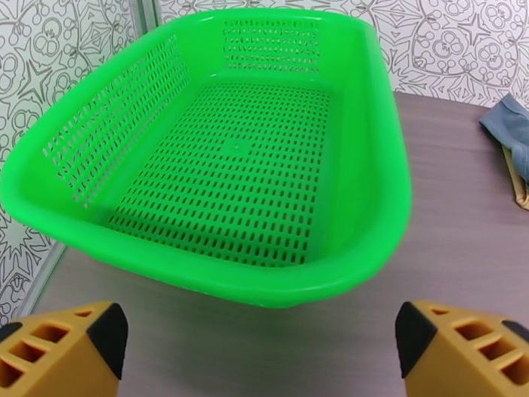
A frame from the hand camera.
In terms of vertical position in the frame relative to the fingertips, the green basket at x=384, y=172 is further up.
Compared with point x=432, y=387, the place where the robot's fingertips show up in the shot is higher.
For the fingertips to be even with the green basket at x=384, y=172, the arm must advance 7.9 centimeters.
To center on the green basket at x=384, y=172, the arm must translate right.
